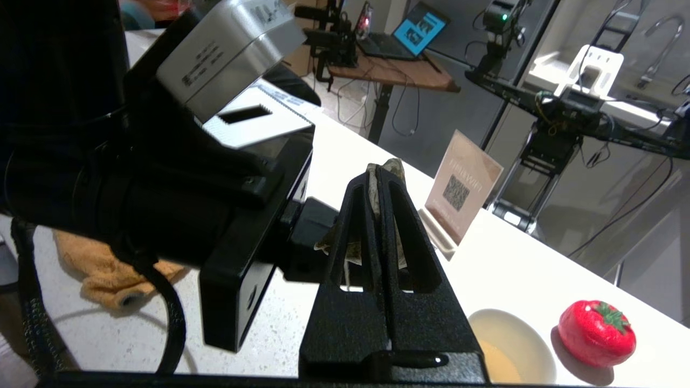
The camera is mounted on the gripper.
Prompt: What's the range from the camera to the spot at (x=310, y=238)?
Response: roughly 170 millimetres

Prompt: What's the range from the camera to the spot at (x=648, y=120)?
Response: roughly 1113 millimetres

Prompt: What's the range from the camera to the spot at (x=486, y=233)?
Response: roughly 604 millimetres

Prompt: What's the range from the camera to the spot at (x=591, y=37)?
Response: roughly 1631 millimetres

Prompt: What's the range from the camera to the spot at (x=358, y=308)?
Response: roughly 77 millimetres

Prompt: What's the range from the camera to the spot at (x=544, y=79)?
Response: roughly 1440 millimetres

